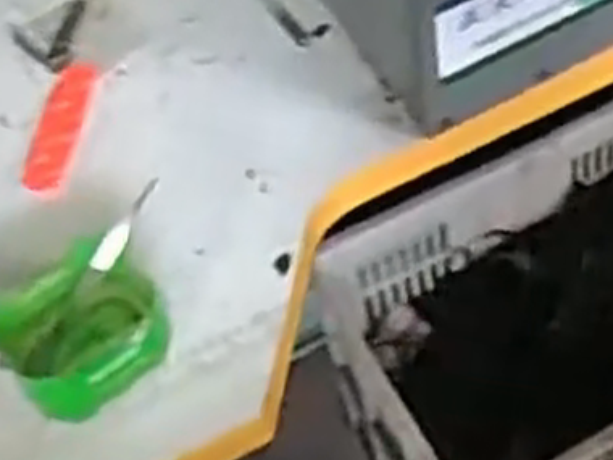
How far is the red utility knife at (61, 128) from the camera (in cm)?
90.9
